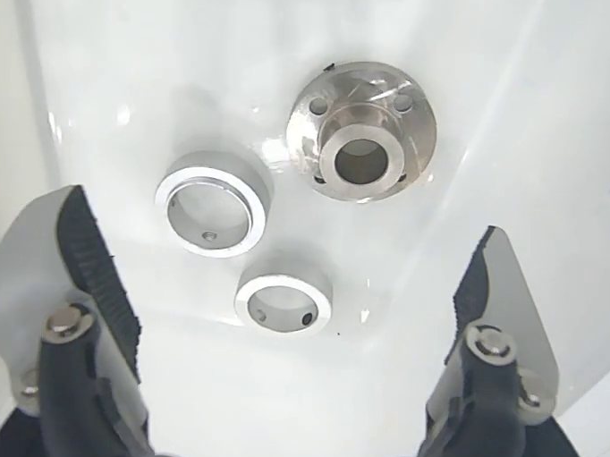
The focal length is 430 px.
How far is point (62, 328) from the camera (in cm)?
8.3
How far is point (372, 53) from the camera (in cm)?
15.1
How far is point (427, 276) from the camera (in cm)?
21.4
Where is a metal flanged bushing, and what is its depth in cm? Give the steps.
Position in the image: (363, 127)
Edges: (302, 170), (422, 90)
Size in pixels = sqrt((422 - 302)^2 + (170 - 90)^2) = 144 px
Real size: about 5.2 cm
Distance = focal length * real size / size in pixels = 430 * 5.2 / 144 = 15.5 cm
